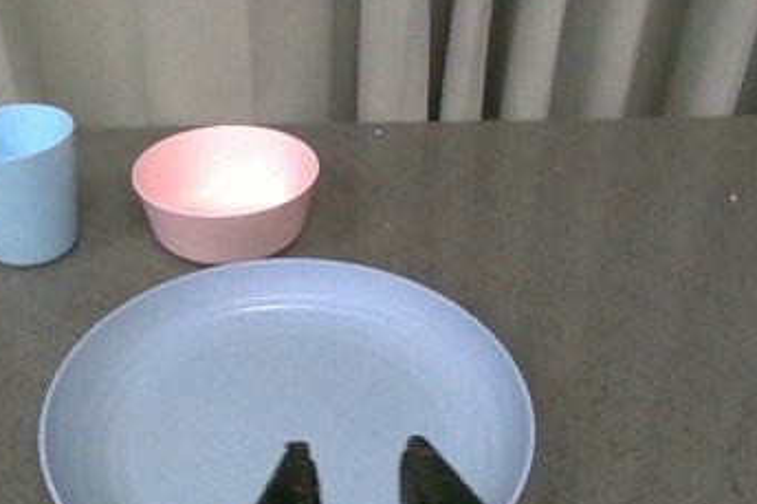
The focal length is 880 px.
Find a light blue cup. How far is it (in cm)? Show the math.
Position in the image: (36, 221)
Edges: (8, 106), (14, 265)
Size in pixels = sqrt((14 - 8)^2 + (265 - 106)^2) = 159 px
True size ≈ 10.1 cm
Depth = focal length * true size / size in pixels = 880 * 10.1 / 159 = 55.9 cm
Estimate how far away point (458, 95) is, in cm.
70.1
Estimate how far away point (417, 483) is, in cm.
9.0
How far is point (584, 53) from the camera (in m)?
0.698
